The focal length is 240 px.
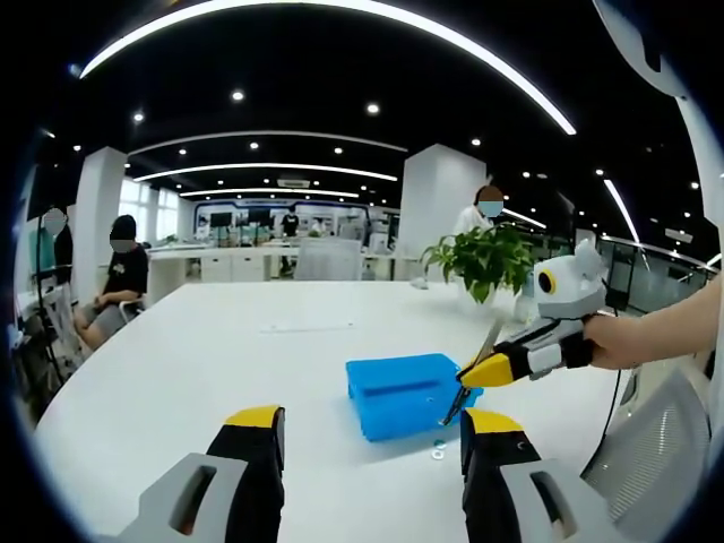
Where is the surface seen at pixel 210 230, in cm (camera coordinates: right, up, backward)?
(-363.0, 142.3, -428.9)

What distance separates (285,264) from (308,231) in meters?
1.39

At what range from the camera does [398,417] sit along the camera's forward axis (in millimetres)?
246

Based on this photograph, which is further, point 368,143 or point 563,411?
point 368,143

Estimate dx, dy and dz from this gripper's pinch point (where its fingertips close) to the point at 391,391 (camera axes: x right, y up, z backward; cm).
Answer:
(2.5, -9.5, -23.6)

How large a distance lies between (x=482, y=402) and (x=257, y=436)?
1.209 ft

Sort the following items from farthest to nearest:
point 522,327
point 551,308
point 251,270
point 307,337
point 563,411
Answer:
point 251,270, point 522,327, point 307,337, point 563,411, point 551,308

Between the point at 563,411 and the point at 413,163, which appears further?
the point at 413,163

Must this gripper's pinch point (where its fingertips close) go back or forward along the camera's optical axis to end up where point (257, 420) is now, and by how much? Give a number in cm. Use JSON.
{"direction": "back", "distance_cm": 3.2}

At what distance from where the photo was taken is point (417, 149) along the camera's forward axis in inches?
136.31

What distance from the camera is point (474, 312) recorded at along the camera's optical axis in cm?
82.7

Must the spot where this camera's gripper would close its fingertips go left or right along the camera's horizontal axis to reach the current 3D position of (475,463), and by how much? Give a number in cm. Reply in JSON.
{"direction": "right", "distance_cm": 3.3}

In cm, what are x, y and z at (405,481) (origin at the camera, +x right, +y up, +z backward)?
(3.4, -19.9, -19.5)

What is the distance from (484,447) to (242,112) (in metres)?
3.73

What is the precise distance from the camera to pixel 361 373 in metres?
0.34

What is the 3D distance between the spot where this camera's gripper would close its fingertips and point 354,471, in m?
0.16

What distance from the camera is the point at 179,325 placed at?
479 millimetres

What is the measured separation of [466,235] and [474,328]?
0.32 meters

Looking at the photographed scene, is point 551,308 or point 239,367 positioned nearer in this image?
point 551,308

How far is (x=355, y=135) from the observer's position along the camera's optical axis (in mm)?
3155

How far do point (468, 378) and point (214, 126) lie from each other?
409.9cm

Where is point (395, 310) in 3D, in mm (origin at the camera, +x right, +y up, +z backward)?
(72, -56, -799)

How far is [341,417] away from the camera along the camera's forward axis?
11.54 inches

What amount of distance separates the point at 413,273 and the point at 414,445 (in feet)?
10.40

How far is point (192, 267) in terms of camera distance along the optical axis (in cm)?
316.5

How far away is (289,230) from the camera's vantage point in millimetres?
4787

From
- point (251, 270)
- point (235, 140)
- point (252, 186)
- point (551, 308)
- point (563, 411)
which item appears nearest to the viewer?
point (551, 308)
